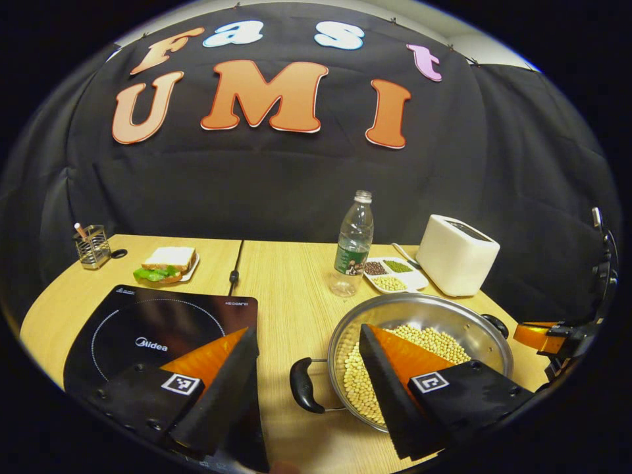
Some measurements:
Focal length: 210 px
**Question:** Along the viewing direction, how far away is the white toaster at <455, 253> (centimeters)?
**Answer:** 37.8 centimeters.

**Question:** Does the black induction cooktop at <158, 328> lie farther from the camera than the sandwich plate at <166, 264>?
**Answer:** No.

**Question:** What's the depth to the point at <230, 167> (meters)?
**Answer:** 0.558 meters.

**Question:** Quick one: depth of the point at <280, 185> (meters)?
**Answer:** 0.617 meters.

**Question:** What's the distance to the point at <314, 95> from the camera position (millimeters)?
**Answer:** 499 millimeters.

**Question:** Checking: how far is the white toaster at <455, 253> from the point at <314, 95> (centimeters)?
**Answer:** 61.2 centimeters.

